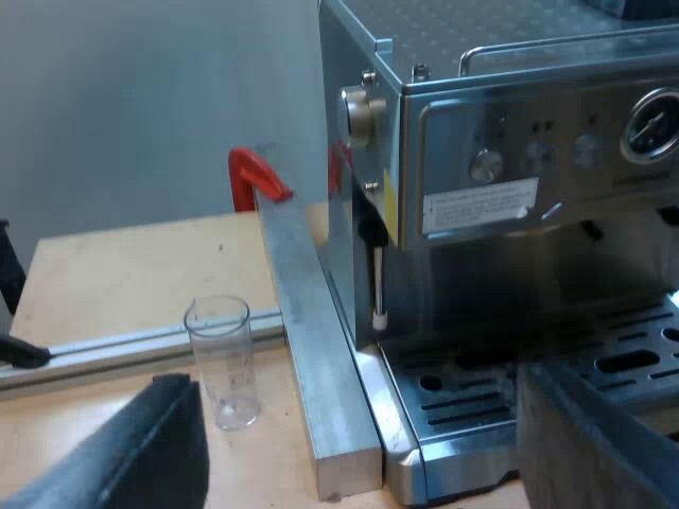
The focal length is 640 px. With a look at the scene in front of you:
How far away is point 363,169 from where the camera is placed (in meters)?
0.442

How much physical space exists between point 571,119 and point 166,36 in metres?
0.764

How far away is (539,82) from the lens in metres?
0.339

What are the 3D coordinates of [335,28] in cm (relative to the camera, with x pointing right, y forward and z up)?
(-0.9, 47.3, 17.8)

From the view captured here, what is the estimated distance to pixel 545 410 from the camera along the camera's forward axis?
0.107 metres

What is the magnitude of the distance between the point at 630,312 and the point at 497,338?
13.0 centimetres

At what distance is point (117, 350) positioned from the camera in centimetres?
61.5

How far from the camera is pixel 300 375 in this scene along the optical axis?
54.5 centimetres

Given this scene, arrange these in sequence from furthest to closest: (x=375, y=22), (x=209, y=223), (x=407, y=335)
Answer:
(x=209, y=223), (x=407, y=335), (x=375, y=22)

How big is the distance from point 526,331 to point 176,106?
27.25 inches

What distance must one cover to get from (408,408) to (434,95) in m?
0.263

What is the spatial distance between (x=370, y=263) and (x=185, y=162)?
0.642 m

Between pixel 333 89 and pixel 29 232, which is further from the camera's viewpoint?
pixel 29 232

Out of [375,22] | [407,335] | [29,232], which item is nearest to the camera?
[375,22]

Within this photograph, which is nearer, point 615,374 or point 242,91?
point 615,374

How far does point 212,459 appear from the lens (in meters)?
0.541

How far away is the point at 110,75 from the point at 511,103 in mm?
801

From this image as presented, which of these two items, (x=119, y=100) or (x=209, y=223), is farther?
(x=119, y=100)

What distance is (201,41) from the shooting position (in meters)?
0.969

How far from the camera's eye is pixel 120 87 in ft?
3.241

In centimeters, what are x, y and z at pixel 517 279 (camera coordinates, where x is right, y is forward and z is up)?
(14.8, 56.5, -0.8)

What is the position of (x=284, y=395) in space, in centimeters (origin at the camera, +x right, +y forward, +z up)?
(-5.9, 59.7, -11.5)

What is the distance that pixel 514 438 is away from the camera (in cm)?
48.3
